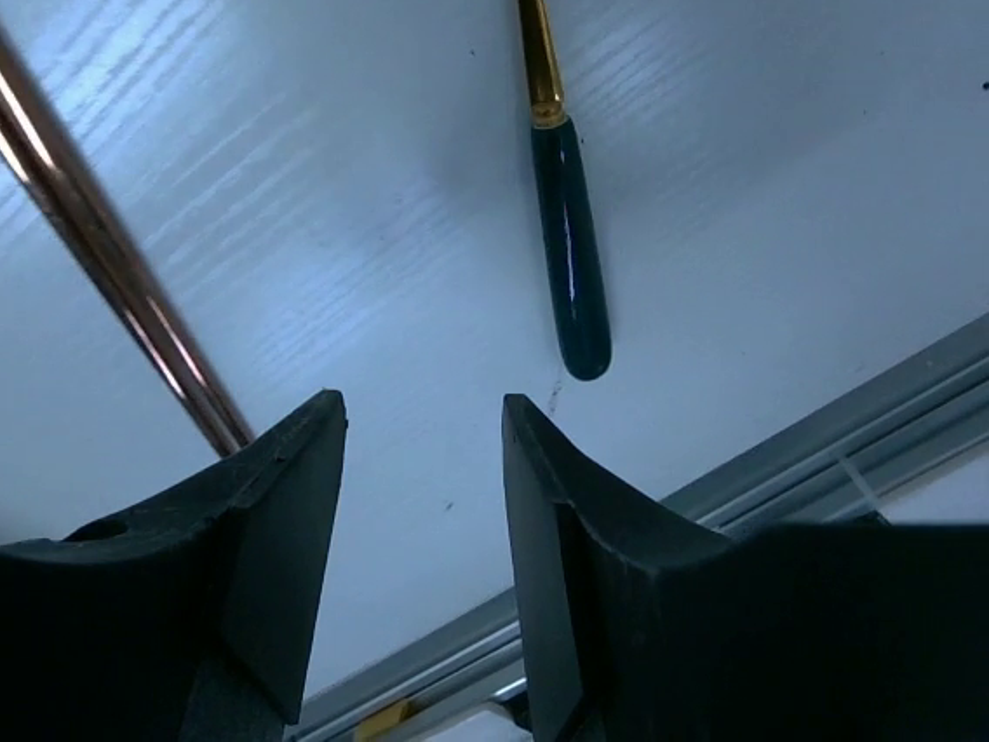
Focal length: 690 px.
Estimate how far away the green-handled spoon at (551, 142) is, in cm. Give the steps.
True span: about 1.1 cm
Edges: (533, 145), (578, 138)
Span in the image = sqrt((578 - 533)^2 + (145 - 138)^2) = 46 px
Depth = focal length * true span / span in the image = 690 * 1.1 / 46 = 16.5 cm
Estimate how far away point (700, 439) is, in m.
0.249
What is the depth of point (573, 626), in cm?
6.6
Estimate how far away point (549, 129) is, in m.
0.161
